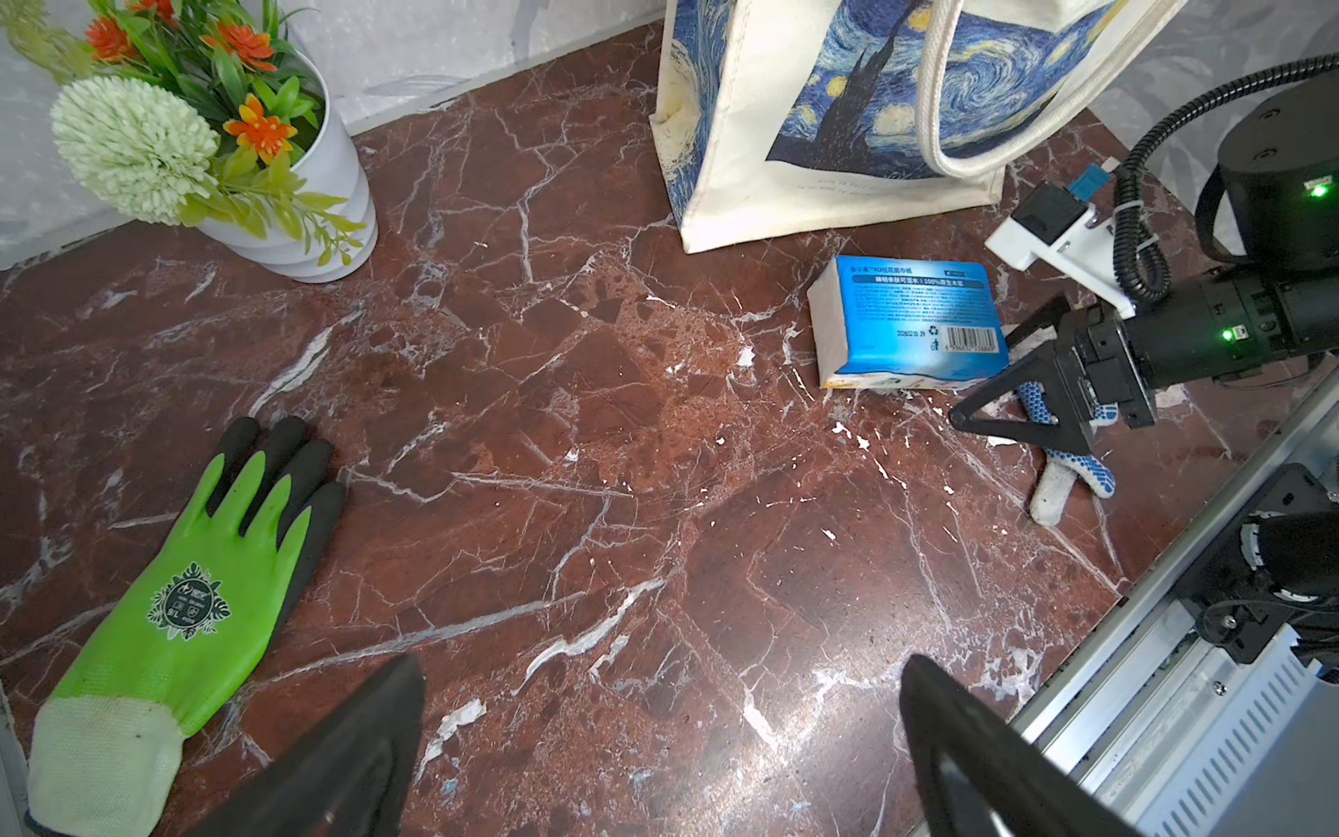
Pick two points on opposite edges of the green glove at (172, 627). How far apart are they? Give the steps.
Actual size ~ 9.2 cm
Edge pixels: (124, 596), (247, 675)
Apparent size = sqrt((247 - 124)**2 + (675 - 596)**2) = 146 px
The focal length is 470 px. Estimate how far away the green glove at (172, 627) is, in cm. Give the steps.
Distance from the camera = focal length * actual size / apparent size = 470 * 9.2 / 146 = 29.6 cm
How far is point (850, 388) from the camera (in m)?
0.425
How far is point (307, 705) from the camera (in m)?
0.310
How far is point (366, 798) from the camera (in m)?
0.080
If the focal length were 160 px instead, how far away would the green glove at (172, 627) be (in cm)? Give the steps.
Distance from the camera = focal length * actual size / apparent size = 160 * 9.2 / 146 = 10.1 cm
